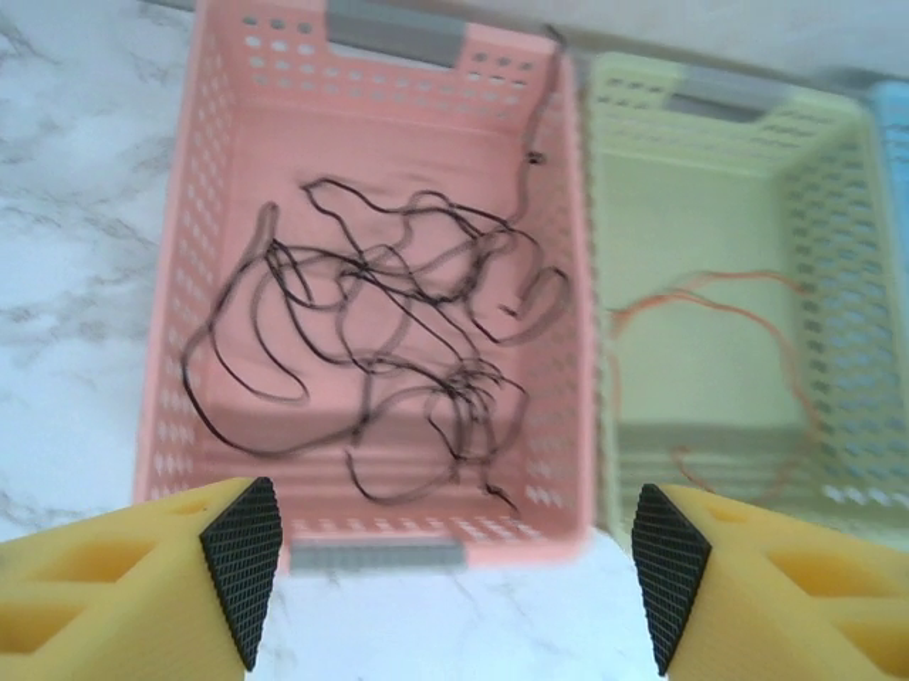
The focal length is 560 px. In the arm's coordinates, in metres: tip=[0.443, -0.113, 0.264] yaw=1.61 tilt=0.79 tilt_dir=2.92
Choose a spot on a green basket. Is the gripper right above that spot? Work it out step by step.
Green basket: pixel (739, 119)
Where the gripper would land: (356, 489)
Offset right in the image ≈ 0.249 m
Offset up in the image ≈ 0.253 m
Image right, in the arm's axes = (cos(yaw), sin(yaw)) = (cos(1.61), sin(1.61)) = (-0.039, 0.999)
Image up, in the arm's axes = (-sin(yaw), cos(yaw)) = (-0.999, -0.039)
Move = offset right · image right + offset up · image up = 0.249 · (-0.039, 0.999) + 0.253 · (-0.999, -0.039) = (-0.262, 0.239) m
Target = tip + move = (0.443, -0.113) + (-0.262, 0.239) = (0.181, 0.126) m
Length of the move = √((-0.262)² + 0.239²) = 0.355 m
Lined up (within 0.02 m)? 0.355 ≥ 0.02, so no
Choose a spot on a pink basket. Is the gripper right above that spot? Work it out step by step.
Pink basket: pixel (192, 283)
Where the gripper would land: (356, 489)
Offset right in the image ≈ -0.093 m
Offset up in the image ≈ 0.104 m
Image right, in the arm's axes = (cos(yaw), sin(yaw)) = (cos(1.61), sin(1.61)) = (-0.039, 0.999)
Image up, in the arm's axes = (-sin(yaw), cos(yaw)) = (-0.999, -0.039)
Move = offset right · image right + offset up · image up = -0.093 · (-0.039, 0.999) + 0.104 · (-0.999, -0.039) = (-0.100, -0.097) m
Target = tip + move = (0.443, -0.113) + (-0.100, -0.097) = (0.343, -0.210) m
Length of the move = √((-0.100)² + (-0.097)²) = 0.139 m
Lined up (within 0.02 m)? 0.139 ≥ 0.02, so no
